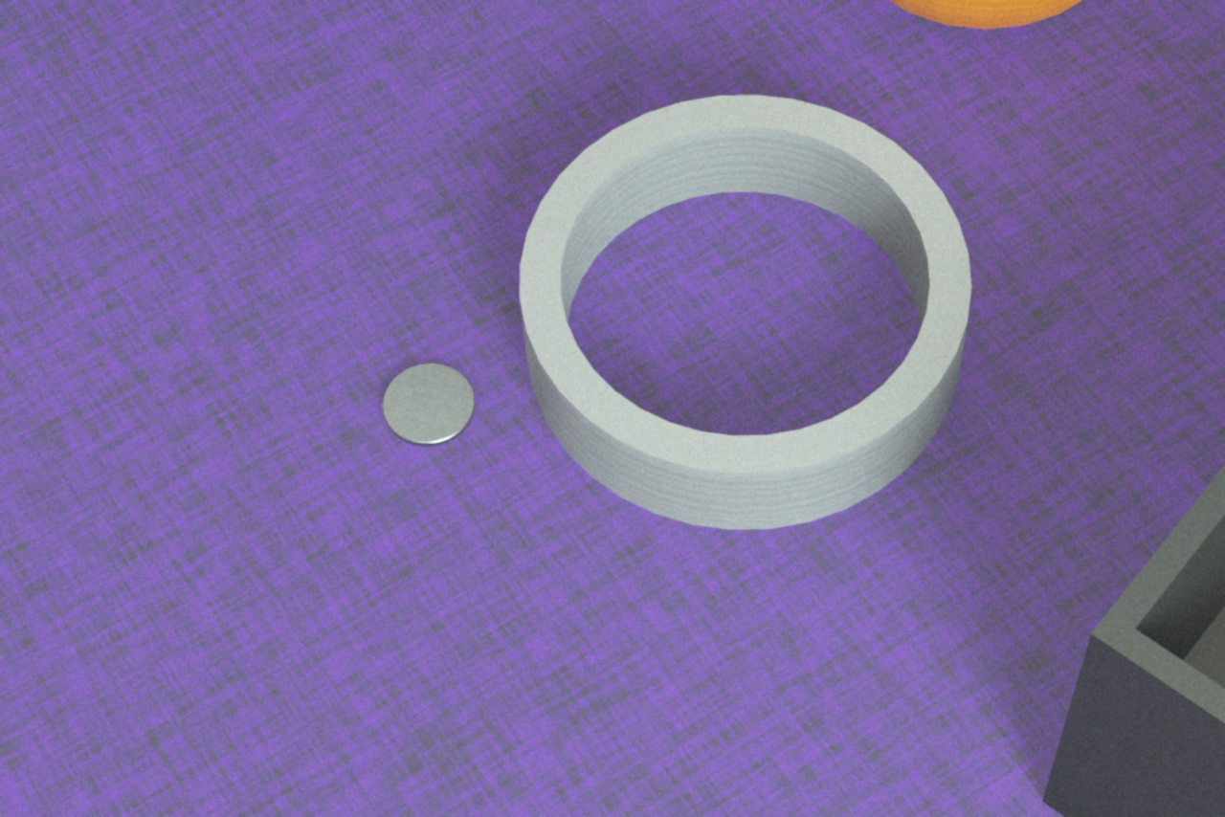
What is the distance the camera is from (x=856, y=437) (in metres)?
0.521

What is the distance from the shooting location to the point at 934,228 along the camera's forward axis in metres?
0.546

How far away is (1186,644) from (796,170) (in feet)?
0.445

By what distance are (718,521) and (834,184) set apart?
0.271 ft

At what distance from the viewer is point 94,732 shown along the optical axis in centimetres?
52.1

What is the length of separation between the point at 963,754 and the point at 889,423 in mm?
67

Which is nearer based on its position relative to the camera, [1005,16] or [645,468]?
[645,468]

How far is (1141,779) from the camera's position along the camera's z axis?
1.543 feet

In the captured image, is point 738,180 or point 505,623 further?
point 738,180

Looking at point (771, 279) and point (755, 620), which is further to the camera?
point (771, 279)

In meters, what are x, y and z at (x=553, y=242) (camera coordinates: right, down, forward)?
(-0.012, -0.035, 0.547)

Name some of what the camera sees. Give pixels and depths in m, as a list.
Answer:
- coin (429,405): 0.554 m

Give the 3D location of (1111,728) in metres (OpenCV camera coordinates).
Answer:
(0.088, 0.056, 0.463)

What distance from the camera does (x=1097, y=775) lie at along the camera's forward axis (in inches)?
18.96

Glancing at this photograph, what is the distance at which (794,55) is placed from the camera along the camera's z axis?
60.0 cm

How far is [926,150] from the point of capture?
23.05 inches

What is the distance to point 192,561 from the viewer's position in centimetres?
53.9

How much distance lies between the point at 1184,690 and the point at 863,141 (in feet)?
0.540
